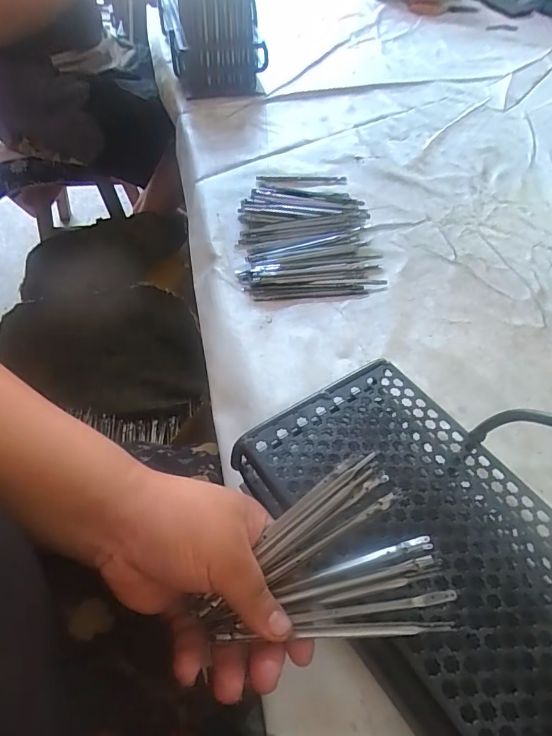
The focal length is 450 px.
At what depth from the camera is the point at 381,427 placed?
32.7 centimetres

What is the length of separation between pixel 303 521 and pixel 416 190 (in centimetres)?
57.9

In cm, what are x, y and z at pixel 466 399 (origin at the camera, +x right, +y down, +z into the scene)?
(18.4, 3.1, 43.8)

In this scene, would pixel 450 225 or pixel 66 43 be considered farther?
pixel 66 43

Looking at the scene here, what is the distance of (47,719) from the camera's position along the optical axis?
0.697 ft

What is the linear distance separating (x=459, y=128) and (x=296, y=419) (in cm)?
71.6

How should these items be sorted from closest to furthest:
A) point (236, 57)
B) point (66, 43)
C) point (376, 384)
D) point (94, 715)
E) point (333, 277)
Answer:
point (94, 715) → point (376, 384) → point (333, 277) → point (236, 57) → point (66, 43)

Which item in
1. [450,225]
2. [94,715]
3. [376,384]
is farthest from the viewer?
[450,225]

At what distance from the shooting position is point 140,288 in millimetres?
850

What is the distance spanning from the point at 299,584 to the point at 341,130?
28.65 inches

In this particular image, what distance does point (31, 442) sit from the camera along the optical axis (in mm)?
257

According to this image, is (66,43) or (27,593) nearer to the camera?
(27,593)

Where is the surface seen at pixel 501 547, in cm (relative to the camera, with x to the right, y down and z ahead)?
(13.8, 11.0, 27.8)

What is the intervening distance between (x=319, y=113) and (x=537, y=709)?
2.724ft

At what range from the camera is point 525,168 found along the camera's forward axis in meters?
0.748

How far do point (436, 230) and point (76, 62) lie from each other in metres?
0.784

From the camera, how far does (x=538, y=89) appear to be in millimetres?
927

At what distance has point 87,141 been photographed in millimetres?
950

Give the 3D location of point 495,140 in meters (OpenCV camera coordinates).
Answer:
(0.377, -0.390, 0.779)

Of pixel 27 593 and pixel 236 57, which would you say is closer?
pixel 27 593

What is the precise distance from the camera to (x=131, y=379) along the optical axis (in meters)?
0.957

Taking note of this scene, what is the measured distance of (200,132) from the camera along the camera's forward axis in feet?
2.369

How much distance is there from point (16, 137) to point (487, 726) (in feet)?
3.699
